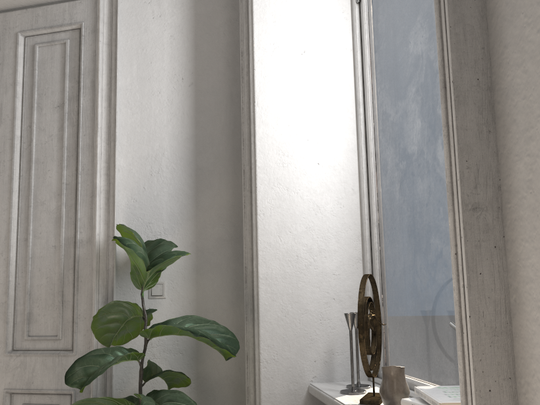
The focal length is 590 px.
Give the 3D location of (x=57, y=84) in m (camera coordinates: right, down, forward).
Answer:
(-1.06, -0.59, 2.94)

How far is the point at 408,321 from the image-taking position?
7.06ft

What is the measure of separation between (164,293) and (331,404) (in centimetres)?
102

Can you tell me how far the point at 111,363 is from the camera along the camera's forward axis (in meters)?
2.11

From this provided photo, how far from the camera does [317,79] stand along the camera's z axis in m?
2.63

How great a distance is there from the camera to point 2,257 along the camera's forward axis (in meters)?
2.84

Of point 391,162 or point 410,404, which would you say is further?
point 391,162

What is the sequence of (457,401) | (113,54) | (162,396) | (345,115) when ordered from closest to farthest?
(457,401) → (162,396) → (345,115) → (113,54)

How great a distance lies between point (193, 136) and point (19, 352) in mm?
1319

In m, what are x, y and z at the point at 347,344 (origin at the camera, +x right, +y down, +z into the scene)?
(0.33, 0.60, 2.46)

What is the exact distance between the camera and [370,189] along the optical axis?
252cm

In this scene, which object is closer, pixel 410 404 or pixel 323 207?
pixel 410 404

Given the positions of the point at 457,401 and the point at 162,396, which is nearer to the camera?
the point at 457,401

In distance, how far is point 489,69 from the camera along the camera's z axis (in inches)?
24.7

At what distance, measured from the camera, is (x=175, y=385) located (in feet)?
8.36

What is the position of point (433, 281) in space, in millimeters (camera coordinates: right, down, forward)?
(543, 263, 1941)

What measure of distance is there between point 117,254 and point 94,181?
364 millimetres

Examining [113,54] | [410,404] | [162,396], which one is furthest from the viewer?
[113,54]

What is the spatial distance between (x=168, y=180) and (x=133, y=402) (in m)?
1.03

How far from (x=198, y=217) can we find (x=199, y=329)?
0.66 meters

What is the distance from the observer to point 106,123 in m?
2.82

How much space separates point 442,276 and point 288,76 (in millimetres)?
1184

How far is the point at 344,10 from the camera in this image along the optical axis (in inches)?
107
